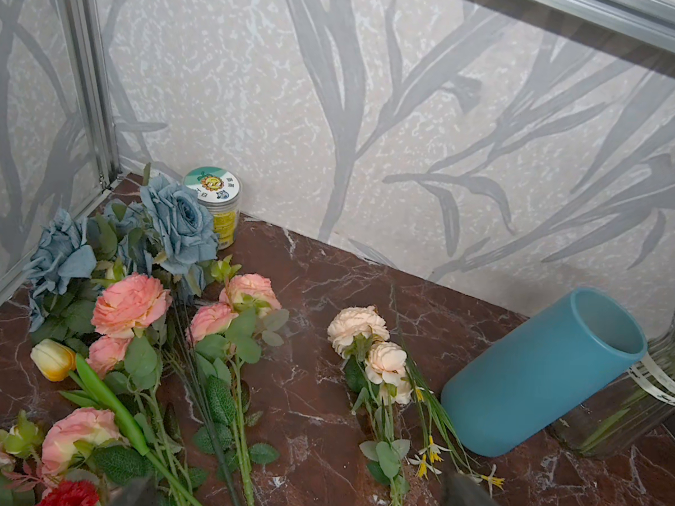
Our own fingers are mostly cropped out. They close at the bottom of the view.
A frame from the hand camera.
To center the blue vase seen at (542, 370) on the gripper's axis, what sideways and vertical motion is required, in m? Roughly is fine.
The in-plane displacement from the gripper axis to the blue vase seen at (542, 370) amounts to 0.23 meters right and 0.14 meters down.
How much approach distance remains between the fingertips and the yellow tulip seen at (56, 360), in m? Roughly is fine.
The forward offset of the yellow tulip seen at (56, 360) from the gripper's fingertips along the gripper's pointing direction is 0.25 meters.
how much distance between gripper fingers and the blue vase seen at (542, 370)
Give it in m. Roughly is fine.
The distance separating the blue vase seen at (542, 370) from the fingertips is 0.35 meters.
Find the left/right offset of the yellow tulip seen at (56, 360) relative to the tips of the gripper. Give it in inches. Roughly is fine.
To be in line with the yellow tulip seen at (56, 360), the fingertips should slide 10 inches left.
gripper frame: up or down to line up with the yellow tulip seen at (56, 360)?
For pointing at the yellow tulip seen at (56, 360), the required vertical shift in the end effector's frame is down.
